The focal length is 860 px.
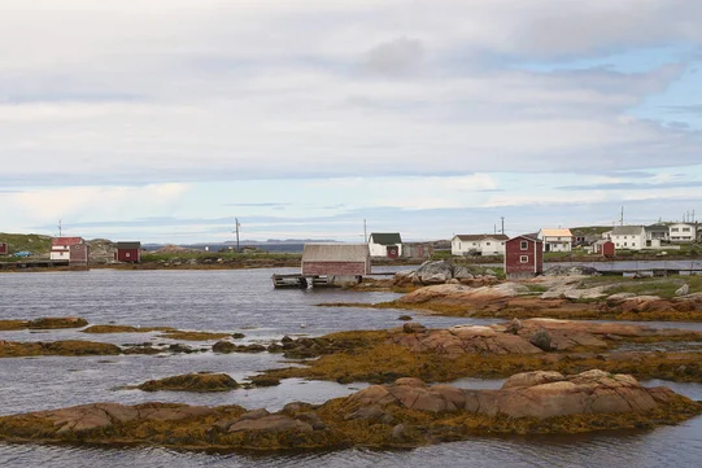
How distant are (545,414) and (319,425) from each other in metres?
8.01

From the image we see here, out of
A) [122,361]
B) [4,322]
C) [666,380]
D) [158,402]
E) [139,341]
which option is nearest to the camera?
[158,402]

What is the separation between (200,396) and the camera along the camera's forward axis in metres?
35.8

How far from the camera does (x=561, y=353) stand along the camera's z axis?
150 feet

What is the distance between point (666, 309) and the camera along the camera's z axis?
64.1 m

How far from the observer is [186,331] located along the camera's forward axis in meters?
63.0

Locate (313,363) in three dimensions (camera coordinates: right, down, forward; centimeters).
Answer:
(-196, 675, 4444)

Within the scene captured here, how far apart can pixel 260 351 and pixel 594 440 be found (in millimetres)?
25481

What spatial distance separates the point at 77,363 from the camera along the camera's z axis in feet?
152

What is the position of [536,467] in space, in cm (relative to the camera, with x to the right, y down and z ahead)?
(555, 699, 2565)

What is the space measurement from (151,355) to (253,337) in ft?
32.5

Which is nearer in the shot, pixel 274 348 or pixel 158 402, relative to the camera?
pixel 158 402

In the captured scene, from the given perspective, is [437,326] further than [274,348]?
Yes

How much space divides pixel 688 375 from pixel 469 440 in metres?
15.4

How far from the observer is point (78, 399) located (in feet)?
116

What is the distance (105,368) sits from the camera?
44483mm

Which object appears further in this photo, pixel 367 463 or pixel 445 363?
pixel 445 363

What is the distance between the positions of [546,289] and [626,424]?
162 ft

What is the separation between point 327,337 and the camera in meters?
53.9

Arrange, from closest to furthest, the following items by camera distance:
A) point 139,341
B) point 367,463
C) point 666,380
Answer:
point 367,463 < point 666,380 < point 139,341

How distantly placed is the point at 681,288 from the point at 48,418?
5356 cm

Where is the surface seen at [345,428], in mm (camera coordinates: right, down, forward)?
(-175, 6550, 28734)

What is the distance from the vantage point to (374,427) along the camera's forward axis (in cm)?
2873
